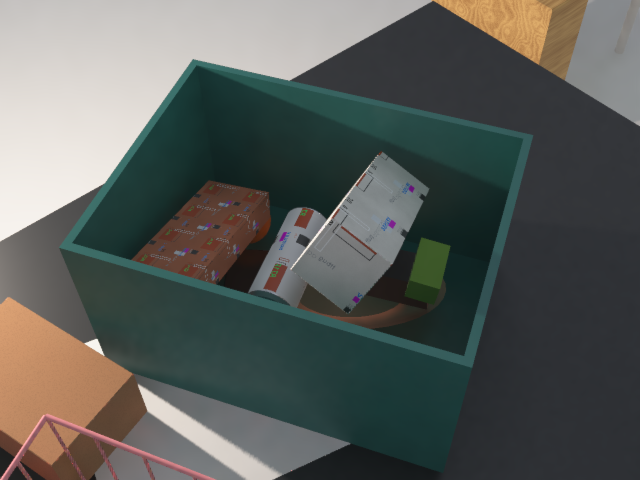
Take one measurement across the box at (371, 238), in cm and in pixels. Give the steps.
Physical size ≈ 7.0 cm
Opposite edges: (335, 210), (395, 256)
Size in the image = sqrt((395 - 335)^2 + (256 - 210)^2) = 76 px
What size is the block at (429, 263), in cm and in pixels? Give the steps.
Physical size ≈ 6.4 cm
Opposite edges: (420, 300), (435, 242)
Size in the image = sqrt((435 - 420)^2 + (300 - 242)^2) = 60 px
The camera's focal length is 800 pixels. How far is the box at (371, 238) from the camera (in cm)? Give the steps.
Depth = focal length * physical size / size in the image = 800 * 7.0 / 76 = 73.7 cm
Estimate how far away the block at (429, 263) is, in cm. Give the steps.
Depth = focal length * physical size / size in the image = 800 * 6.4 / 60 = 85.3 cm
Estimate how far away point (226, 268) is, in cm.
88.9
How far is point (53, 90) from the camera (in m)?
2.307
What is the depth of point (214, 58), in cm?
239.3
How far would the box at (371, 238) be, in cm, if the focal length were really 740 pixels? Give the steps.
Depth = focal length * physical size / size in the image = 740 * 7.0 / 76 = 68.2 cm
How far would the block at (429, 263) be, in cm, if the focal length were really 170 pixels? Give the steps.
Depth = focal length * physical size / size in the image = 170 * 6.4 / 60 = 18.1 cm
